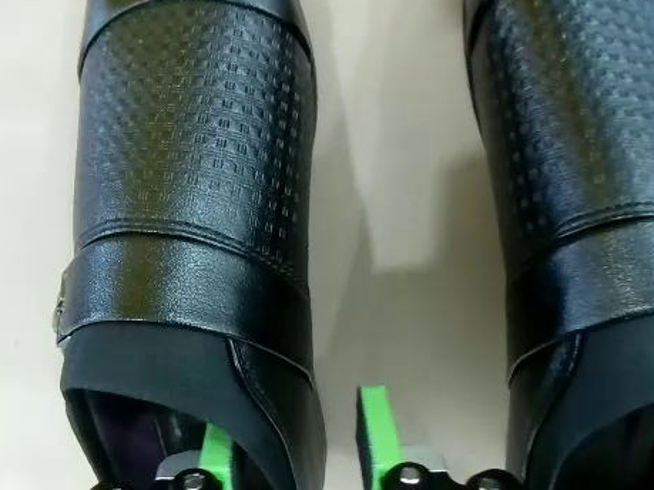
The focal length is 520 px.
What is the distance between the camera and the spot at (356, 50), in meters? 0.177 meters
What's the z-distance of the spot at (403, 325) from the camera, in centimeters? 20.2 centimeters
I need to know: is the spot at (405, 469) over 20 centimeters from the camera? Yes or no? no
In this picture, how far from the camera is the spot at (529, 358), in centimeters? 12.0 centimeters
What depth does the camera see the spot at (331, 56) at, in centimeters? 17.9 centimeters
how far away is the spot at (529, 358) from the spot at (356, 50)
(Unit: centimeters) 11.9 centimeters
